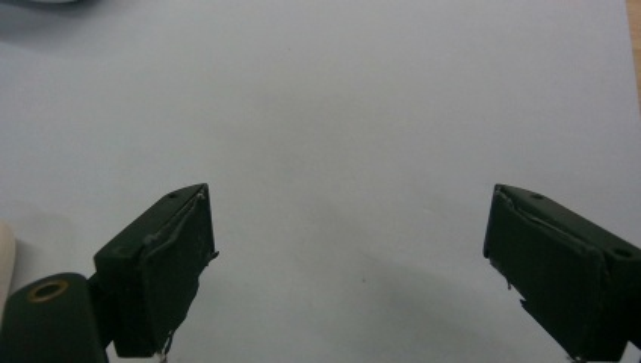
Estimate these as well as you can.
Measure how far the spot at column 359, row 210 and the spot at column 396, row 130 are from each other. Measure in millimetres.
That's roughly 53 mm.
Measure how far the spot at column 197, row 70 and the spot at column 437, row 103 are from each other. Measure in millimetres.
That's roughly 143 mm.
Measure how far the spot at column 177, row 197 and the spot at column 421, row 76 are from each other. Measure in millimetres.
That's roughly 167 mm.
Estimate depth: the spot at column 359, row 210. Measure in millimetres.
155 mm.
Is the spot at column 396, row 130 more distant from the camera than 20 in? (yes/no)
no
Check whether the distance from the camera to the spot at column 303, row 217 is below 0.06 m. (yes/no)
no
